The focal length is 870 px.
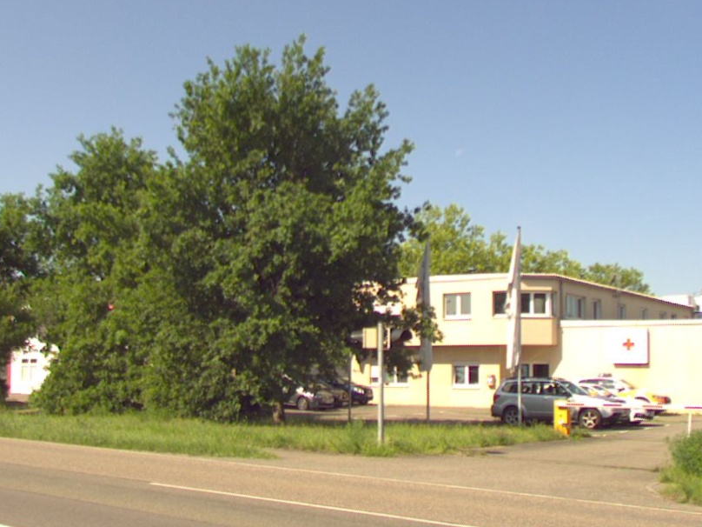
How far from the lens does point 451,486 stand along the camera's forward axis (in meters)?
11.7

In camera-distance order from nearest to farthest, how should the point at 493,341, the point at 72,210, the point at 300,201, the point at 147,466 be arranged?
the point at 147,466
the point at 300,201
the point at 72,210
the point at 493,341

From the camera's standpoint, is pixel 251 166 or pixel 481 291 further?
pixel 481 291

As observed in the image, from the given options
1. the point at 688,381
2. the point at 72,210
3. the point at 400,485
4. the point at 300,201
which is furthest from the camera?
the point at 688,381

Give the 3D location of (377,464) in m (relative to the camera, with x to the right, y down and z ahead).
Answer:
(0.44, 3.35, 14.84)

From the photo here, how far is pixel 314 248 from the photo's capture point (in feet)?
72.4

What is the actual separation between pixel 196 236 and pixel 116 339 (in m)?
7.46

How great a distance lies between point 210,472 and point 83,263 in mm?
26568

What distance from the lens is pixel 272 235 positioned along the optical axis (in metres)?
21.2

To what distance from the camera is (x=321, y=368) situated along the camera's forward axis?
2346cm

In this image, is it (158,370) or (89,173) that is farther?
(89,173)

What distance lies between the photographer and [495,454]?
58.7ft

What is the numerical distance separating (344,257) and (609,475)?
415 inches

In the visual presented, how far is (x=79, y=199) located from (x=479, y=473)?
28385 mm

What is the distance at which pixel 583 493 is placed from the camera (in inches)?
448

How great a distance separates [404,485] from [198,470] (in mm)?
3191

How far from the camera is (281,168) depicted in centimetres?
2535

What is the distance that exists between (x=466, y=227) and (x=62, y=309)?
39.5m

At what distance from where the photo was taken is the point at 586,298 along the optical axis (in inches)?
1853

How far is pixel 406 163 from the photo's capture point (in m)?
24.7

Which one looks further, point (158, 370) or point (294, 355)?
point (158, 370)

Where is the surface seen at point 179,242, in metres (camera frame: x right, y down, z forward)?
(-5.42, -0.67, 27.09)

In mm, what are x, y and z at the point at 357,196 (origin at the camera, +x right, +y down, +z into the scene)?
(129, -1632, 22394)
